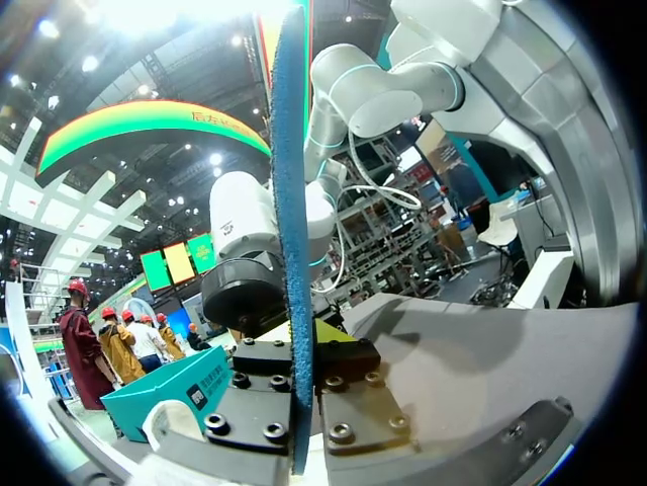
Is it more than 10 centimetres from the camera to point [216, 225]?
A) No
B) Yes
B)
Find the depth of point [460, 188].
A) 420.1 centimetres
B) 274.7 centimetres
A)
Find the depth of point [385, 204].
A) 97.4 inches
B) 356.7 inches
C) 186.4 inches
A)
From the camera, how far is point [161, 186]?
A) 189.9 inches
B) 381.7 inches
A)
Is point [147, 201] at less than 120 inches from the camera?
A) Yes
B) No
B)
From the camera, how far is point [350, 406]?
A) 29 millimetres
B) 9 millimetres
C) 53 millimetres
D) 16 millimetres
C)
